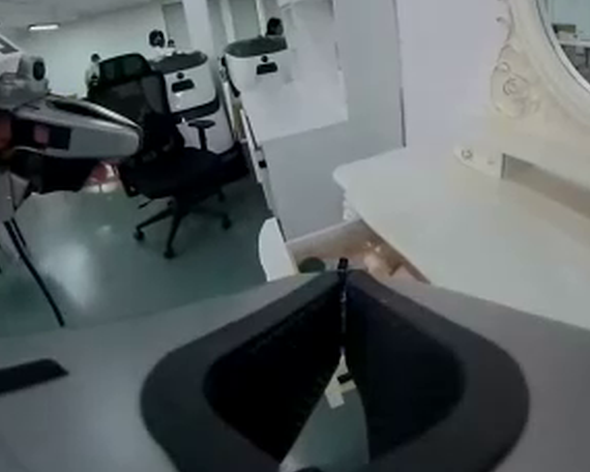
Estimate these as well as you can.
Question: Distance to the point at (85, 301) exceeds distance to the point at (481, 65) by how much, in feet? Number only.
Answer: 3.8

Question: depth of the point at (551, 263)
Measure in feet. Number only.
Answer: 1.4

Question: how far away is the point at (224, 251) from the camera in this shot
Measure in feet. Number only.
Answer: 6.3

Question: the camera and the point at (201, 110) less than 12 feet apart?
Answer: yep

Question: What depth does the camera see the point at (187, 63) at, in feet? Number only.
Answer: 6.7

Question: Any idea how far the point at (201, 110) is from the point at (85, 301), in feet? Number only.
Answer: 4.9

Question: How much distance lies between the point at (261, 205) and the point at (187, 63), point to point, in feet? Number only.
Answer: 3.9

